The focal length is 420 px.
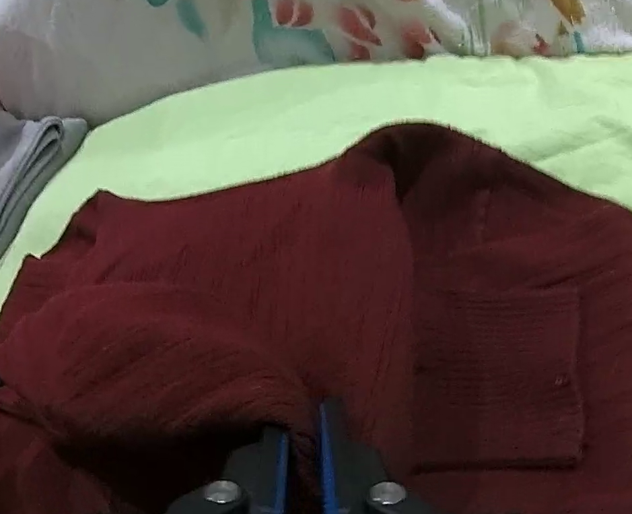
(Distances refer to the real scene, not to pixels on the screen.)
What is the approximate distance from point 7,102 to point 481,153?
0.77 m

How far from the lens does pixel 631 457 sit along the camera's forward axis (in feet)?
0.33

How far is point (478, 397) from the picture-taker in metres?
0.15

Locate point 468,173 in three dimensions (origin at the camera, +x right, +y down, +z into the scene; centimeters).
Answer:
(9.0, -5.1, 22.9)

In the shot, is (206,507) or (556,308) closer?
(206,507)

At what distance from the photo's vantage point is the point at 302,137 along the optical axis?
12.96 inches

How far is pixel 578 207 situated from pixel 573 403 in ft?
0.38

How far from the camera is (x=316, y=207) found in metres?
0.22

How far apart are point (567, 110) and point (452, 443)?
249mm

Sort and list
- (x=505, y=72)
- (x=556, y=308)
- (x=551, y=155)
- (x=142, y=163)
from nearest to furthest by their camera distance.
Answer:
(x=556, y=308)
(x=551, y=155)
(x=505, y=72)
(x=142, y=163)

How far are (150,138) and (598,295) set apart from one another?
1.459 feet

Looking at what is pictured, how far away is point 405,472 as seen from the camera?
0.437 feet

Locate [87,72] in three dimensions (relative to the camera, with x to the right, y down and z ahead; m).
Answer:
(-0.315, -0.272, 0.479)

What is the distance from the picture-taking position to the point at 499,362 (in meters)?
0.15

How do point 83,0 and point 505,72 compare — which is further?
point 83,0

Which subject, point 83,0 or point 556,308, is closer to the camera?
point 556,308

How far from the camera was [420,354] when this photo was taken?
17.0 centimetres

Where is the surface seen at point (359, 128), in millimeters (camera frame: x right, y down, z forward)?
(34, -101, 312)

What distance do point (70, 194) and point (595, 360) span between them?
0.52m

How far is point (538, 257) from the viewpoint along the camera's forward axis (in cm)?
18.6

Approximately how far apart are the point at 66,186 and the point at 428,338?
0.47m

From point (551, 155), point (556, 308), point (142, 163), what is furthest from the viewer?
point (142, 163)

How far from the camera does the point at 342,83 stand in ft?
1.19
